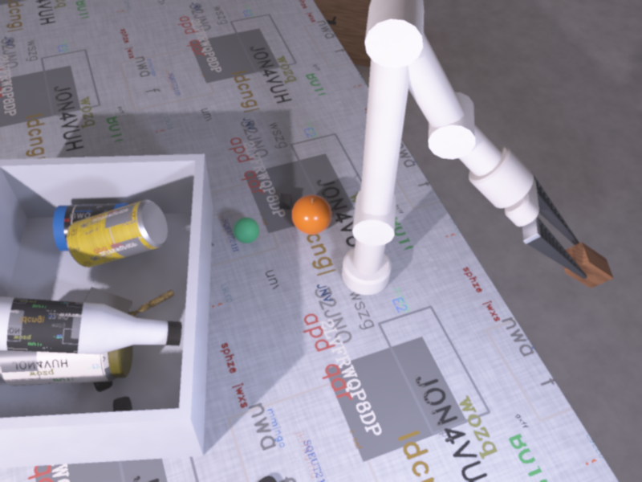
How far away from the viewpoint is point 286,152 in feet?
3.643

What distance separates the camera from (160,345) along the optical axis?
878 mm

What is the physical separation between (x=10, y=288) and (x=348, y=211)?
516mm

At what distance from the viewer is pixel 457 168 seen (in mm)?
2001

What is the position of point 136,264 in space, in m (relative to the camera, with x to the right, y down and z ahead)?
(-0.274, 0.035, 0.957)

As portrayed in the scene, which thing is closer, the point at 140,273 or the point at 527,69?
the point at 140,273

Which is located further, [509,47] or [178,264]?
[509,47]

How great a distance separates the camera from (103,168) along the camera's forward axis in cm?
92.7

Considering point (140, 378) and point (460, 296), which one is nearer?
point (140, 378)

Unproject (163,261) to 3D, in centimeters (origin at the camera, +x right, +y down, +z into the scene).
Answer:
(-23.6, 3.1, 96.2)

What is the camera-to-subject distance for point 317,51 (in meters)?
1.280

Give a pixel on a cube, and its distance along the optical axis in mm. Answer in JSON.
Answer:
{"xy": [285, 201], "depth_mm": 1021}

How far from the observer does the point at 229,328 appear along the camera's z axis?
2.958 ft

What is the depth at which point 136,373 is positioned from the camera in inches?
33.56

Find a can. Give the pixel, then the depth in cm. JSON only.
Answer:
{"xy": [117, 234], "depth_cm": 83.8}

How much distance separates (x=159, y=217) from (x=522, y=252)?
4.034ft

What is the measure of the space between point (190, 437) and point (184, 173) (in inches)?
15.30

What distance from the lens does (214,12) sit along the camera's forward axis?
1348mm

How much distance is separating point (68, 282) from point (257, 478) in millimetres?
400

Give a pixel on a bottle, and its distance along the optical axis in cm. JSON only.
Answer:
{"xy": [77, 327], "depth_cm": 73.1}
